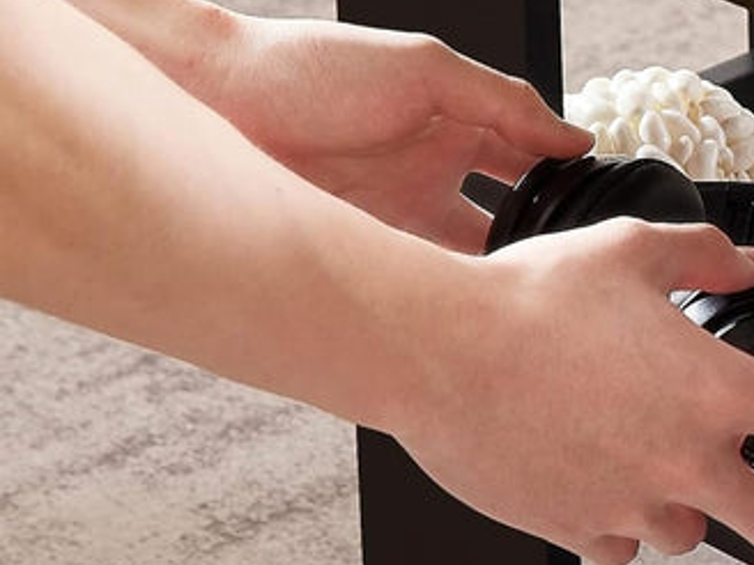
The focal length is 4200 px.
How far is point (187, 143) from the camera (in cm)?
98.0
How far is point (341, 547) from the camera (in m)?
1.59
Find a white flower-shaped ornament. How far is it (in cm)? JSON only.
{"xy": [676, 125], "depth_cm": 141.3}
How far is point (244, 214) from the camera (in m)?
0.98
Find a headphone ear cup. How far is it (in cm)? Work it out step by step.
Position in the image: (594, 196)
Opposite edges: (495, 214), (693, 184)
Apparent span = √((693 − 495)² + (214 − 184)²) = 200 px
True span ≈ 5.5 cm
Distance from the camera = focal length × true span ÷ apparent span = 4200 × 5.5 ÷ 200 = 115.5 cm
